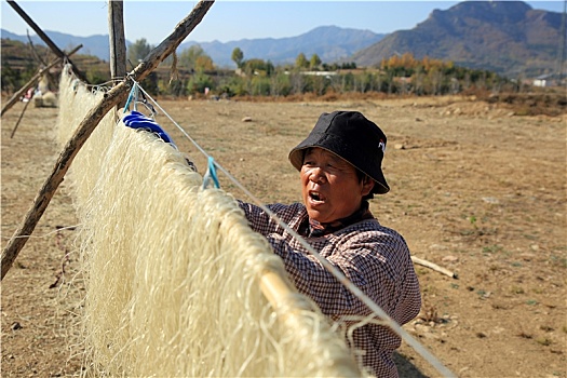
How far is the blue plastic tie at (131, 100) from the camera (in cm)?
304.5
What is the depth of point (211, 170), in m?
1.460
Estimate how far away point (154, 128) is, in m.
2.387
